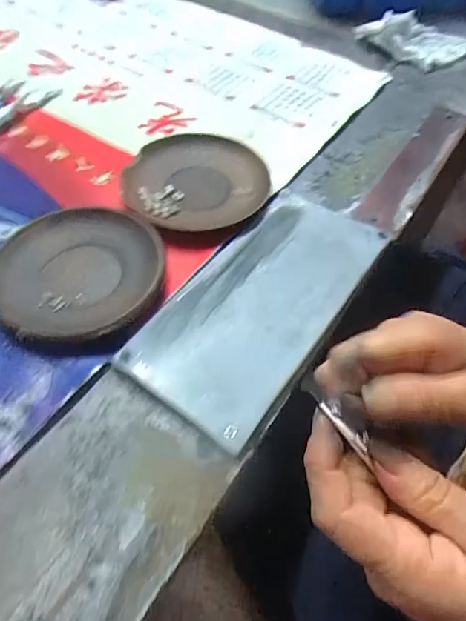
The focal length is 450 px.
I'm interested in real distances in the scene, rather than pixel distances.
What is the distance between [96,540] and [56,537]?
0.063 ft

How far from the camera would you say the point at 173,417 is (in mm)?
254

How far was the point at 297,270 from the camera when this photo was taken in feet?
1.045

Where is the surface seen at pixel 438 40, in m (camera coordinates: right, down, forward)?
(0.242, -0.318, 0.528)

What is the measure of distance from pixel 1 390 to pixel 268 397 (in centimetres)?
15.5

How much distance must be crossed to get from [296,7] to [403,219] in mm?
419

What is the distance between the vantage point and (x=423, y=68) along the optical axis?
49.4cm

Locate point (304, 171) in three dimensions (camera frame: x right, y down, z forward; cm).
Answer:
(6.1, -11.9, 38.4)

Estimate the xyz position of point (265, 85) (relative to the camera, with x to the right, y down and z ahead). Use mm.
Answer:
(34, -235, 468)

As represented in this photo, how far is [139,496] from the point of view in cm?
23.4

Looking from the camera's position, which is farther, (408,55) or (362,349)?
(408,55)

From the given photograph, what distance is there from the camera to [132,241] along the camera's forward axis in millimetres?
319

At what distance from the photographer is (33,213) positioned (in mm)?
348

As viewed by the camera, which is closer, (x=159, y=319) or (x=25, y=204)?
(x=159, y=319)

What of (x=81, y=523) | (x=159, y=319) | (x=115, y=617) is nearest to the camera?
(x=115, y=617)

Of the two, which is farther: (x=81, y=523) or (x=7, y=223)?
(x=7, y=223)

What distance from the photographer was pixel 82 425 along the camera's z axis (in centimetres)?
25.3

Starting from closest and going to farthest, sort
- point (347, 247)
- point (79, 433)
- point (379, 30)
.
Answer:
point (79, 433), point (347, 247), point (379, 30)

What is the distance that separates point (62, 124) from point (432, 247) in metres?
1.054

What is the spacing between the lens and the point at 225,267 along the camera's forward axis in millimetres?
313

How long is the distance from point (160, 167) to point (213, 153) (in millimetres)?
48

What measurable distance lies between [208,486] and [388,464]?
3.68 inches

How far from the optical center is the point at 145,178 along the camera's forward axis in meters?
0.364
